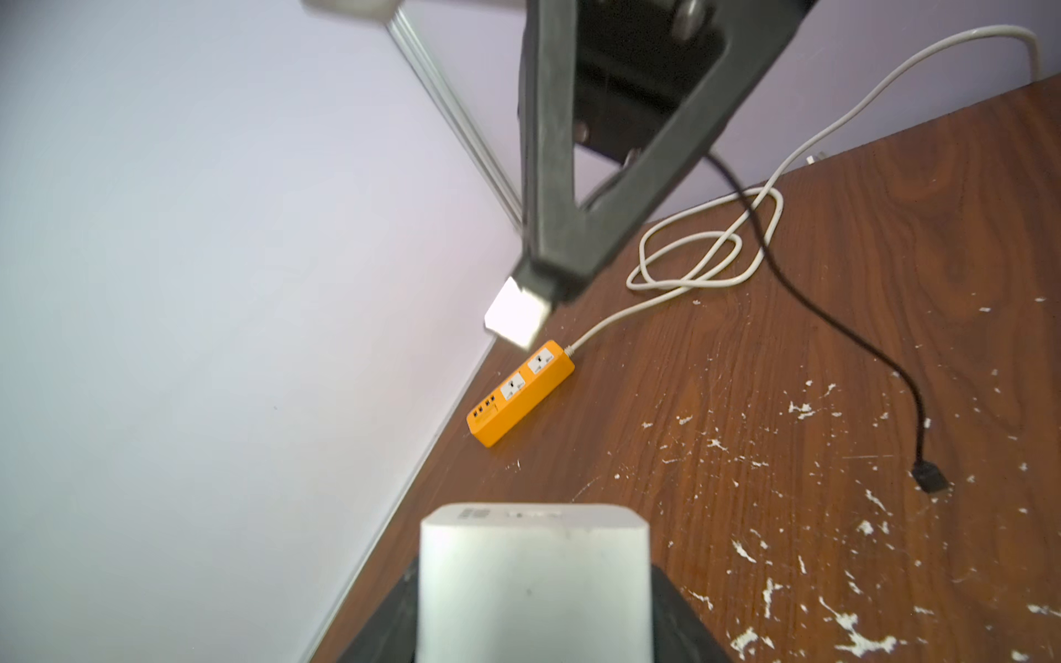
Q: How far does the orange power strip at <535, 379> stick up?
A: About 33 millimeters
